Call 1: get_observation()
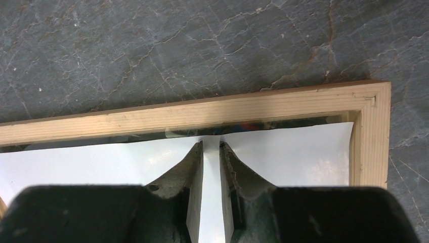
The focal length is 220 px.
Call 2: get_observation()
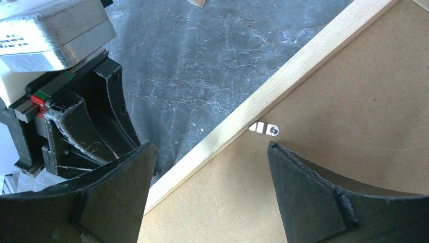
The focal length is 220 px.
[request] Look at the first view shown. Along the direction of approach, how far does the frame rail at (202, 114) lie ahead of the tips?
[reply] 11 mm
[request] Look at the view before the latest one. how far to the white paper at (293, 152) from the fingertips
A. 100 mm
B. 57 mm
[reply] B.
